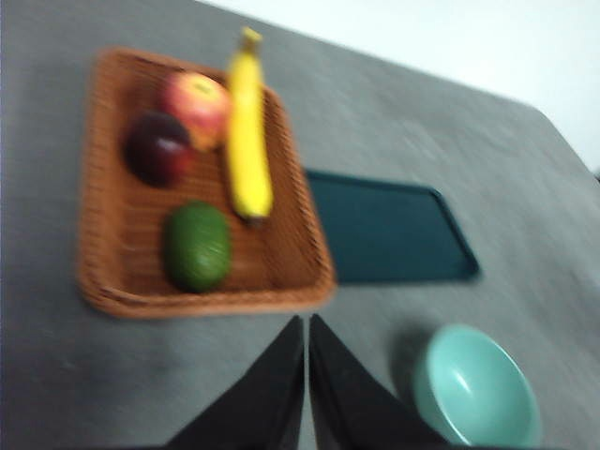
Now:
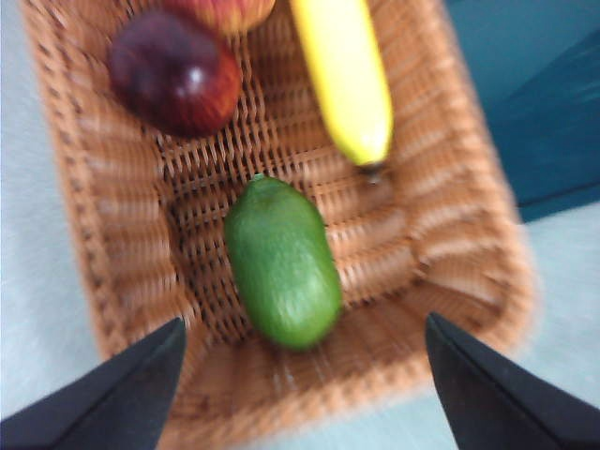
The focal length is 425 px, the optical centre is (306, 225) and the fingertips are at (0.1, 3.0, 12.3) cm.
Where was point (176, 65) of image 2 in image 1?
[162, 136]
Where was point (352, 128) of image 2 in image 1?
[250, 195]
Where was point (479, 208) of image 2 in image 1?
[309, 237]
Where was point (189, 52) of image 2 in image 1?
[170, 132]
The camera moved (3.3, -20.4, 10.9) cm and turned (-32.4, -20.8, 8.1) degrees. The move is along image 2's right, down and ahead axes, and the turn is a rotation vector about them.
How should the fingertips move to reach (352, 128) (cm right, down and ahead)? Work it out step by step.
Same point in image 1: (250, 195)
Lens distortion: small
Corrected for the turn = (250, 195) rotated by (32.4, 20.8, -8.1) degrees = (390, -96)
Parallax in y = -96 − 128 = -224 px
Pixels from centre = -96 − 225 = -321 px
Depth = (focal length × move down − pixels from centre × move ahead) / parallax = (425 × (-20.4) − (-321) × 10.9) / (-224) = (-8670 − (-3498.9)) / (-224) = -5171.1 / (-224) = 23.1 cm
Right of the camera = (x − centre x) × depth / focal length = (352 − 306) × 23.1 / 425 = 2.5 cm
Down from the camera = (y − centre y) × depth / focal length = (128 − 225) × 23.1 / 425 = -5.3 cm
Offset = (right, down, depth) − fingertips = (2.5, -5.3, 23.1) − (0.1, 3.0, 12.3) = (2.4, -8.3, 10.8) cm
Between the fingers? no
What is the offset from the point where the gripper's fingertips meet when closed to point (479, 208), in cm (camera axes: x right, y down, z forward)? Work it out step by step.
Same point in image 1: (309, 237)
Lens distortion: small
Corrected for the turn = (309, 237) rotated by (32.4, 20.8, -8.1) degrees = (472, -55)
Parallax in y = -55 − 208 = -263 px
Pixels from centre = -55 − 225 = -280 px
Depth = (focal length × move down − pixels from centre × move ahead) / parallax = (425 × (-20.4) − (-280) × 10.9) / (-263) = (-8670 − (-3052)) / (-263) = -5618 / (-263) = 21.4 cm
Right of the camera = (x − centre x) × depth / focal length = (479 − 306) × 21.4 / 425 = 8.7 cm
Down from the camera = (y − centre y) × depth / focal length = (208 − 225) × 21.4 / 425 = -0.9 cm
Offset = (right, down, depth) − fingertips = (8.7, -0.9, 21.4) − (0.1, 3.0, 12.3) = (8.6, -3.9, 9.1) cm
Between the fingers? no
